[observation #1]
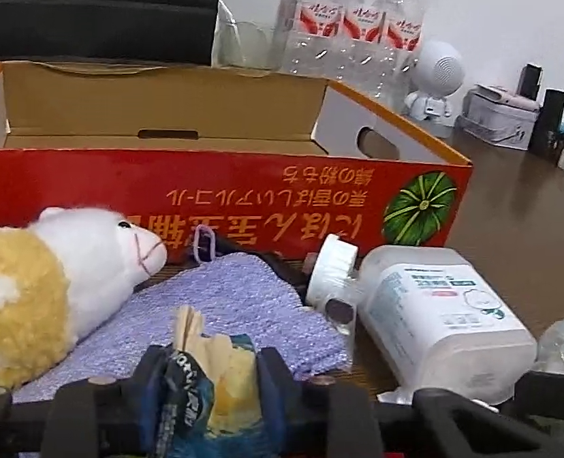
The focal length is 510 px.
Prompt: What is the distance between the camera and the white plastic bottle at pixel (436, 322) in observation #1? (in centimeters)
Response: I'd say 21.3 centimeters.

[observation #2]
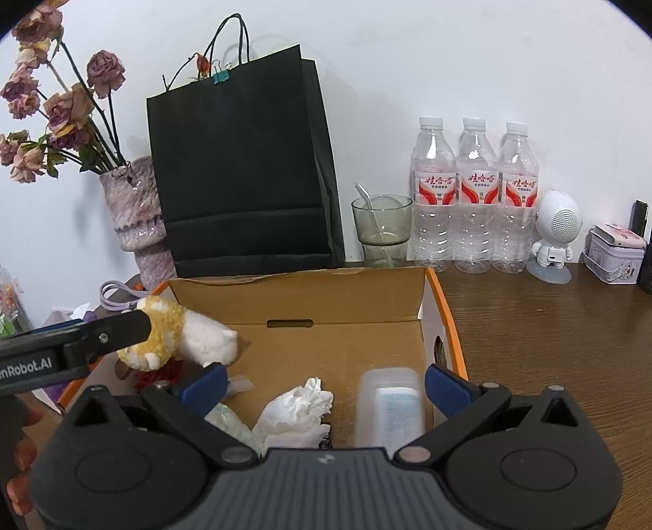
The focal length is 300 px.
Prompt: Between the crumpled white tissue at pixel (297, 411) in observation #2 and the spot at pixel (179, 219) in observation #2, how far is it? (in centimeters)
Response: 33.1 centimeters

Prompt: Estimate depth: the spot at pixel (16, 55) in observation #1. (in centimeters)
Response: Approximately 44.4 centimeters.

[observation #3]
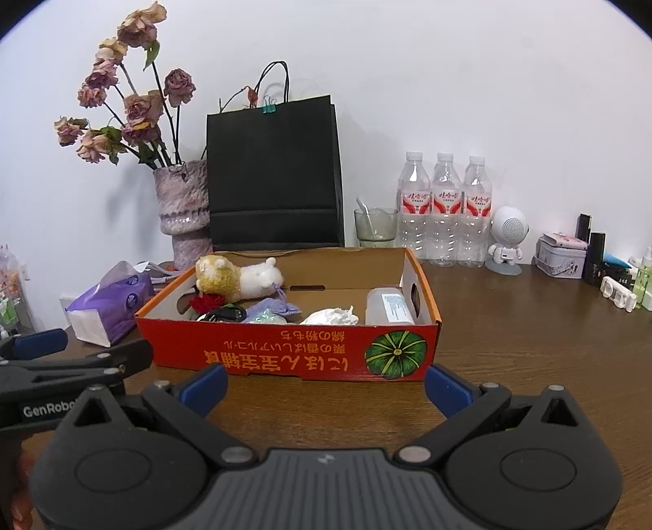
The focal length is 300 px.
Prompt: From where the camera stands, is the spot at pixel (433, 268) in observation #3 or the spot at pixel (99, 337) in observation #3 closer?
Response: Should be the spot at pixel (99, 337) in observation #3.

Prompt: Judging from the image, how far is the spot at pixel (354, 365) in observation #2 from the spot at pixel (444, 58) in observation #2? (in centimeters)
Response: roughly 42.1 centimeters

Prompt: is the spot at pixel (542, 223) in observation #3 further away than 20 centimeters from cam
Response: Yes.

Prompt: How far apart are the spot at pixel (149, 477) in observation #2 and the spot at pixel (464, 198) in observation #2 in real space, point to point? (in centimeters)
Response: Around 42.1 centimeters.

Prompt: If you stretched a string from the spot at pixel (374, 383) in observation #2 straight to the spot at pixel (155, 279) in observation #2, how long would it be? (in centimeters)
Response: Around 44.9 centimeters, point to point.

